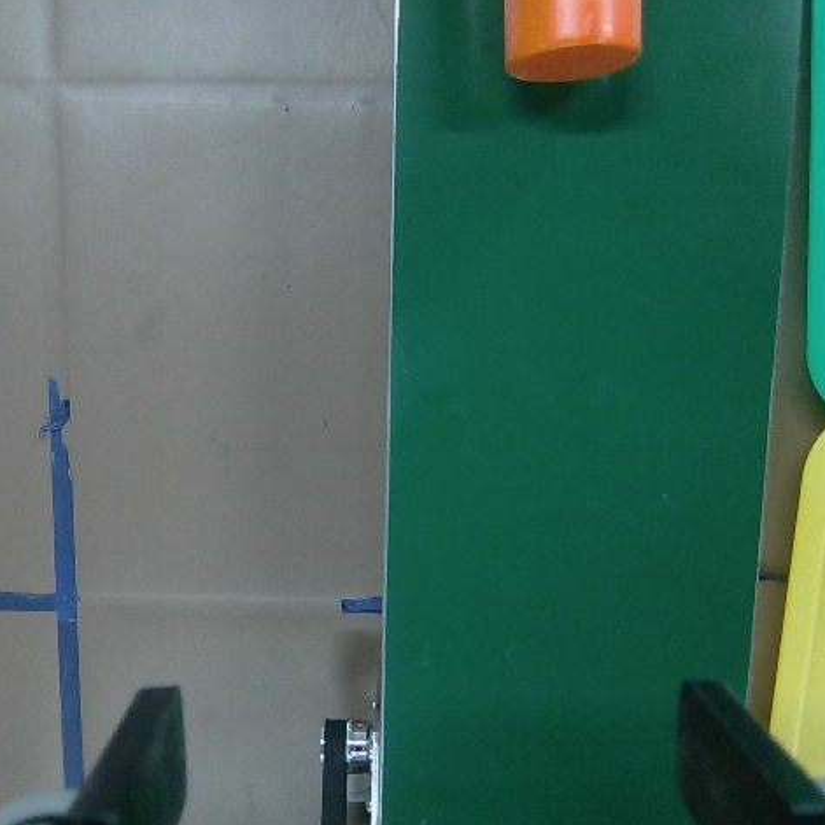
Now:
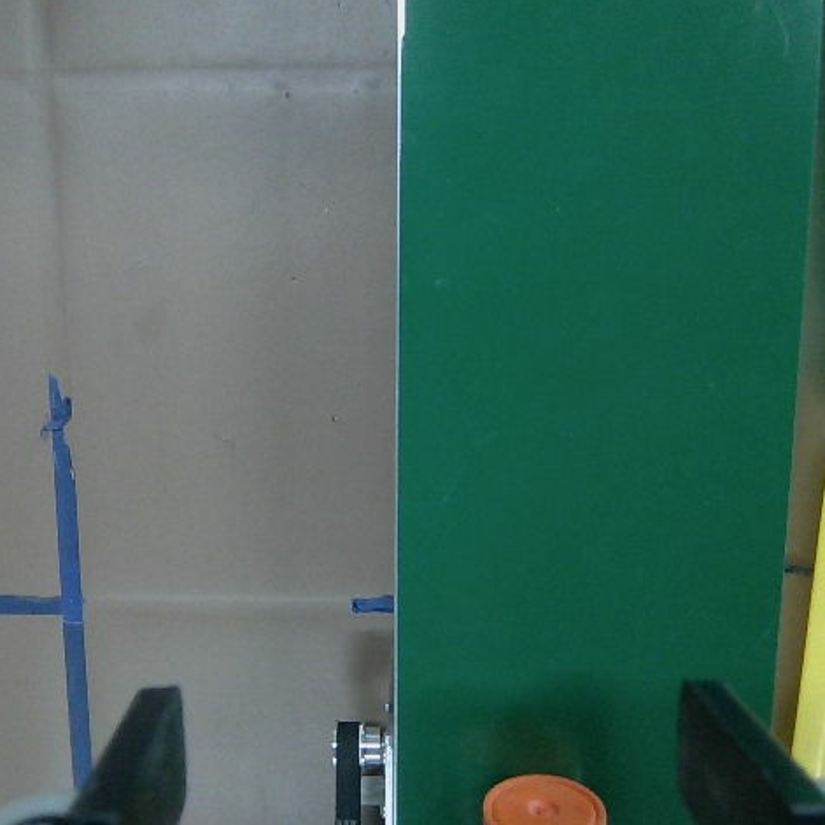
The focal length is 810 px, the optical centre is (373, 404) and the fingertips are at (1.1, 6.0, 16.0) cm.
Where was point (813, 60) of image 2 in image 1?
[791, 86]
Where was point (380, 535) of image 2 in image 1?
[370, 537]
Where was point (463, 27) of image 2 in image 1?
[456, 57]
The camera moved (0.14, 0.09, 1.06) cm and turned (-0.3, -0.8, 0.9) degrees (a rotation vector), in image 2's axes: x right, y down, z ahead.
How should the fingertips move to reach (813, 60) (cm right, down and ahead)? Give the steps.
Match in image 1: (791, 86)
Lens distortion: small
With the camera's turn undone = (791, 86) rotated by (0.3, 0.8, -0.9) degrees = (801, 72)
Shift in x = 801 - 813 = -12 px
Pixels from centre = 801 - 373 = 428 px
Depth = (focal length · move right - pixels from centre · move ahead) / shift = (810 · 0.14 - 428 · 1.06) / (-12) = (113.4 - 453.68) / (-12) = -340.28 / (-12) = 28.4 cm
Right of the camera = (x - centre x) · depth / focal length = (813 - 373) · 28.4 / 810 = 15.4 cm
Down from the camera = (y - centre y) · depth / focal length = (60 - 404) · 28.4 / 810 = -12.1 cm
From the fingertips = (right, down, depth) - fingertips = (15.4, -12.1, 28.4) - (1.1, 6.0, 16.0) = (14.3, -18.1, 12.4) cm
Between the fingers? no
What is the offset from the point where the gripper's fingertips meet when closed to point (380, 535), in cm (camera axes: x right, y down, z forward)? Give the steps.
Match in image 1: (370, 537)
Lens distortion: small
With the camera's turn undone = (370, 537) rotated by (0.3, 0.8, -0.9) degrees = (383, 533)
Shift in x = 383 - 380 = 3 px, too small to triangulate
Estimated depth ≈ 38.7 cm
Right of the camera = (x - centre x) · depth / focal length = (380 - 373) · 38.7 / 810 = 0.3 cm
Down from the camera = (y - centre y) · depth / focal length = (535 - 404) · 38.7 / 810 = 6.3 cm
From the fingertips = (right, down, depth) - fingertips = (0.3, 6.3, 38.7) - (1.1, 6.0, 16.0) = (-0.8, 0.3, 22.7) cm
Between the fingers? no
